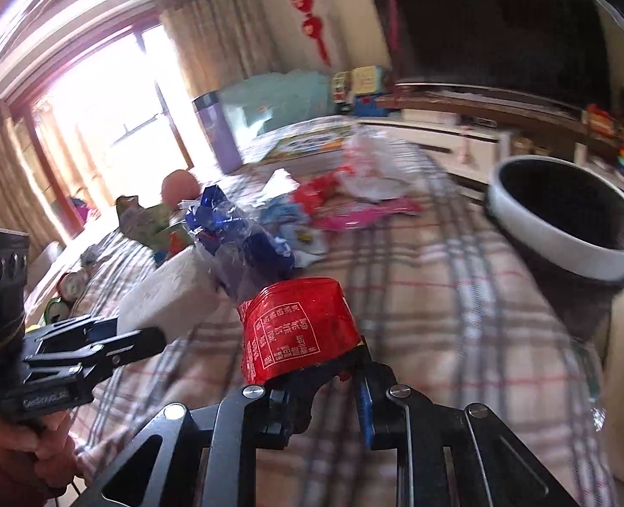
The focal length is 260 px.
The distance from the camera to the red wrapper at (298,327) is 9.8 cm.
Between the spot at (127,176) and the spot at (272,375), the one that lies farther from the camera is the spot at (127,176).
The range offset of the spot at (496,206) beyond the spot at (145,305) is 7.4 cm.
From the spot at (145,305) to the spot at (209,368) it is 7.4 cm.
